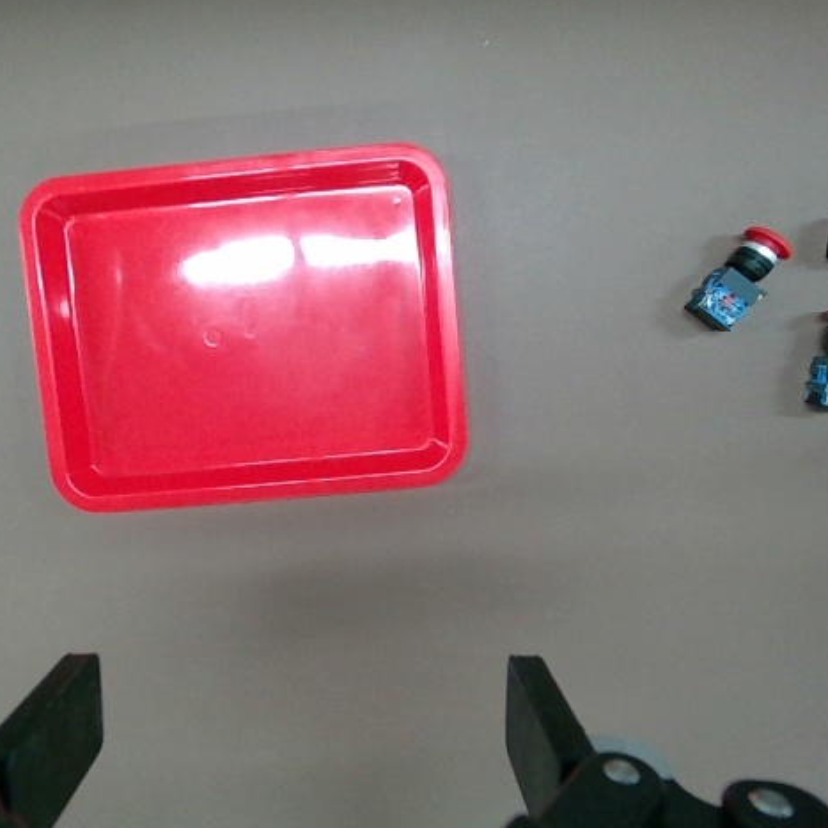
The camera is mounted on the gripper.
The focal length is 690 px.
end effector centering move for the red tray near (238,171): 7 cm to the left / 21 cm up
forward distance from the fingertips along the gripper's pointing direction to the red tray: 37 cm
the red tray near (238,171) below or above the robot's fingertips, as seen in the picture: above
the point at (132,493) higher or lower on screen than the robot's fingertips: higher
